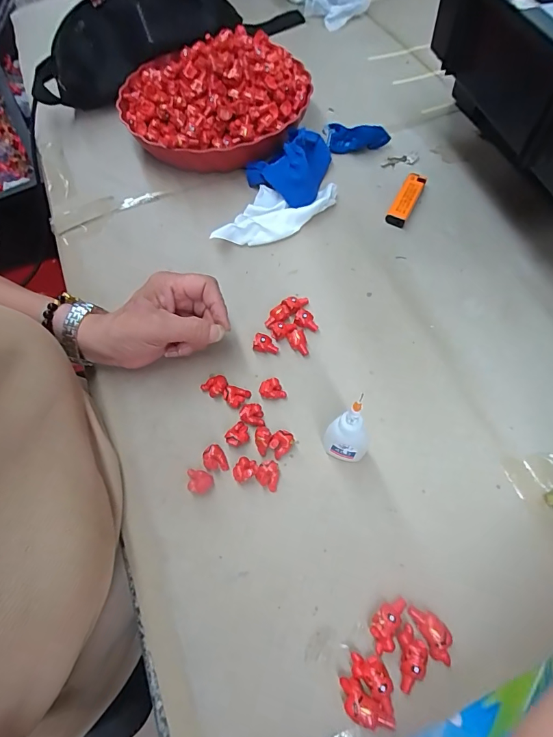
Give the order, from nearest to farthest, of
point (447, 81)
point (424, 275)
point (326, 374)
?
point (326, 374) < point (424, 275) < point (447, 81)

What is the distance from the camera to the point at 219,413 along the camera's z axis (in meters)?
0.365

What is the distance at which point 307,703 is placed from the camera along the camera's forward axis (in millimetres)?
270

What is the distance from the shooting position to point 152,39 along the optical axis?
53.3 centimetres

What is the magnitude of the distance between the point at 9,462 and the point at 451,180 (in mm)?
542

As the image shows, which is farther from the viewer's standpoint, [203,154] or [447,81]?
[447,81]

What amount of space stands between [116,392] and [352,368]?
0.228m

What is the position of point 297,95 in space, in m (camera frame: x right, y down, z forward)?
(0.026, -0.339, 0.496)

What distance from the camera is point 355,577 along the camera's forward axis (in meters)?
0.303

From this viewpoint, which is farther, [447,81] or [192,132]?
[447,81]

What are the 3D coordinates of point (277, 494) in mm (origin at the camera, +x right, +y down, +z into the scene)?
(1, 105, 331)

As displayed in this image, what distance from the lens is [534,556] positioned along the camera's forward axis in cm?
30.8

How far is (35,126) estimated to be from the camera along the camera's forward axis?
21.49 inches

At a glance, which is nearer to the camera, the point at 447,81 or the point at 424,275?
the point at 424,275

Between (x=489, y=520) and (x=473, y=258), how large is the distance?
0.272m

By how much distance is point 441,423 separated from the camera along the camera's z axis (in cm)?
35.2

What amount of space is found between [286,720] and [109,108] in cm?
71.3

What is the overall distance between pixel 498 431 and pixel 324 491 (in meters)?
0.162

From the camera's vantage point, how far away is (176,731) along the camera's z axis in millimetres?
274

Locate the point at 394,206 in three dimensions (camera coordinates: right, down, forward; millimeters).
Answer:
(135, -185, 457)

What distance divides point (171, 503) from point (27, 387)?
14.2 centimetres

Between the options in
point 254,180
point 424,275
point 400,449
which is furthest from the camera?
point 254,180

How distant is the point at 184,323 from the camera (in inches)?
13.27
